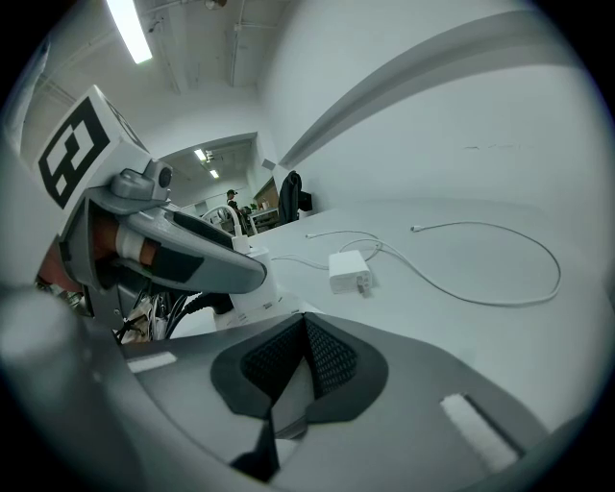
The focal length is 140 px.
The range from the camera to point <428, 307> is 4.6 inches.
Point <323, 183> appears at a camera distance of 62.5 inches.
The distance from the camera to point <341, 302> is 6.5 inches.
